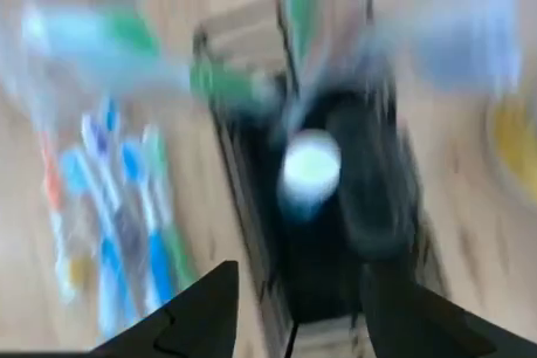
If you numbered the toothbrush seen at (153, 152) and the white cap seen at (309, 177) from left to right, which would get number 1: the white cap seen at (309, 177) or the toothbrush seen at (153, 152)? Answer in JSON.
Answer:
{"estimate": "the toothbrush"}
Rebuilding this photo as paper cutout layers, should the toothbrush seen at (153, 152) be placed behind the white cap seen at (309, 177)? Answer in JSON.
Answer:
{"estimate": "yes"}
If the image were rotated by 180 degrees, would the toothbrush seen at (153, 152) lie to the left or right of the white cap seen at (309, 177)? Answer in JSON.
Answer:
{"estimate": "right"}
